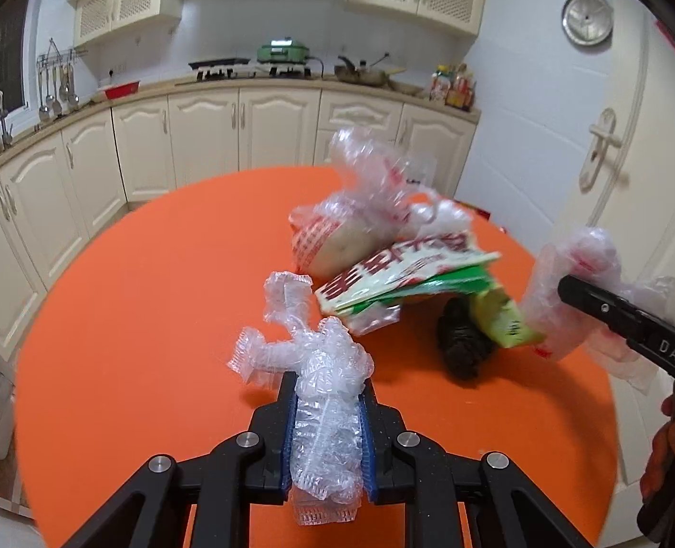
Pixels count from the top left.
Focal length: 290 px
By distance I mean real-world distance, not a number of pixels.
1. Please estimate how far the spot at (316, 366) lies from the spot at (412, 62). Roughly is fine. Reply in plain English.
In the real scene, the spot at (316, 366) and the spot at (412, 62) are separated by 213 cm, point to point.
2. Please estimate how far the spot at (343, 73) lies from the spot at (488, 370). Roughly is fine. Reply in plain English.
In the real scene, the spot at (343, 73) and the spot at (488, 370) are separated by 167 cm, point to point.
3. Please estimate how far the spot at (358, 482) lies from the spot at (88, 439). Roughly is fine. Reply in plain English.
In the real scene, the spot at (358, 482) and the spot at (88, 439) are separated by 16 cm, point to point.
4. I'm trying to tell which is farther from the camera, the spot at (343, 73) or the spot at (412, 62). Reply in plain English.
Between the spot at (343, 73) and the spot at (412, 62), the one lying at greater depth is the spot at (412, 62).
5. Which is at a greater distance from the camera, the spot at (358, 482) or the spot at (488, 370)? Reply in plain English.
Looking at the spot at (358, 482) and the spot at (488, 370), the one further back is the spot at (488, 370).
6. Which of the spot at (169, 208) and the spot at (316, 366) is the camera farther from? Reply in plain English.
Of the pair the spot at (169, 208) and the spot at (316, 366), the one farther out is the spot at (169, 208).
